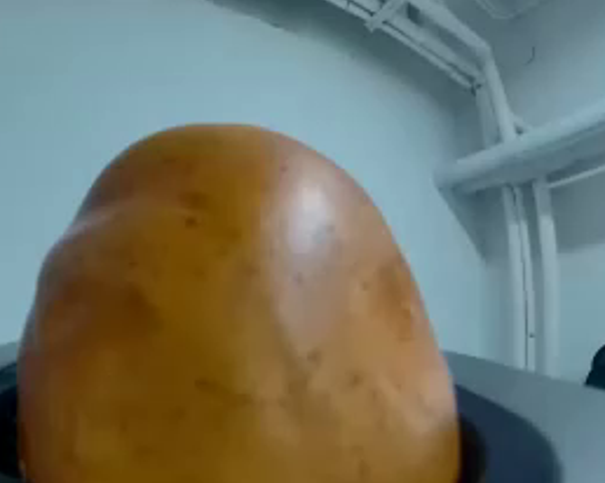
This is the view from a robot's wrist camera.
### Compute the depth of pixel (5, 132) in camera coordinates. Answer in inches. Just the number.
36.5

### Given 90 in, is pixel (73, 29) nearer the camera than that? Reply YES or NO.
YES.

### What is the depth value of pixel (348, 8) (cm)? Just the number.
169.6

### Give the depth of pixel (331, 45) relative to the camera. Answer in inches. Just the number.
76.4

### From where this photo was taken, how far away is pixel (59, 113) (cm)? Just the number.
104.5

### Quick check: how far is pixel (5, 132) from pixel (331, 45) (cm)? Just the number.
180.3

